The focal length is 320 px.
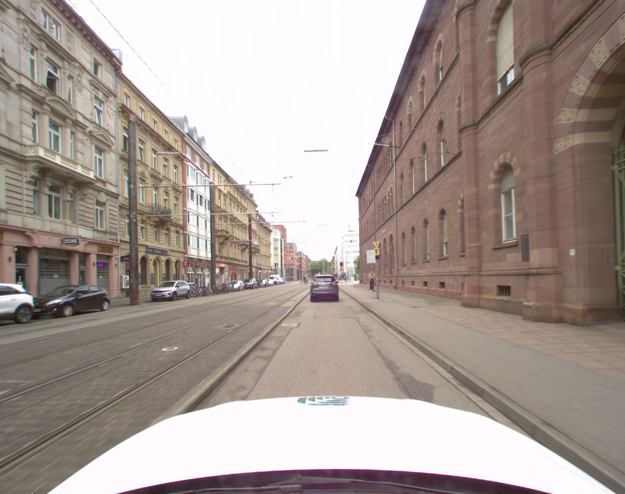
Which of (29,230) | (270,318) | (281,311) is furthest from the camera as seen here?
(29,230)

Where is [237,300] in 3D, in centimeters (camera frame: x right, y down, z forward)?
(-519, 371, 2194)

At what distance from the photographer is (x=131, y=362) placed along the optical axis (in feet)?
18.0

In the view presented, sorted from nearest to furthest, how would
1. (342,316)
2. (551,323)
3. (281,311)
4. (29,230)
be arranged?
(551,323)
(342,316)
(281,311)
(29,230)

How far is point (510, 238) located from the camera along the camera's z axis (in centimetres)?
1165

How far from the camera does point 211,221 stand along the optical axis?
45920 millimetres

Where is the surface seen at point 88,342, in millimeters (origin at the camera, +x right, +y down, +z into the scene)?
(-5373, 2282, 7604)

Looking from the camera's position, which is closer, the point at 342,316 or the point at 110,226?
the point at 342,316

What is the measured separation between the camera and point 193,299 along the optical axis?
87.0 ft

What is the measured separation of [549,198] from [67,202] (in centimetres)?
2546

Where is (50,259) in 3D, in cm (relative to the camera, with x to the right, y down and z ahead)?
(-1595, 83, 1978)

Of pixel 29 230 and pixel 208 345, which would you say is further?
pixel 29 230

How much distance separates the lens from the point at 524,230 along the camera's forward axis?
9920 mm

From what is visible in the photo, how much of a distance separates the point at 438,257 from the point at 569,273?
36.9 feet

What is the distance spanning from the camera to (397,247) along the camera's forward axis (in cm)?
3016

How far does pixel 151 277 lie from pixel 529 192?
30312 mm

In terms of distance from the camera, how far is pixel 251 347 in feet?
21.5

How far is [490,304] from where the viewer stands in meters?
11.5

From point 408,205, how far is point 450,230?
30.0 ft

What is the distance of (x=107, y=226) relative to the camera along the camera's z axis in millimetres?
24806

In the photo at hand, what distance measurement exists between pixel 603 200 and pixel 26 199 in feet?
82.5

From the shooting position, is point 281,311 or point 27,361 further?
point 281,311

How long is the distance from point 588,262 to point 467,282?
5.23 meters
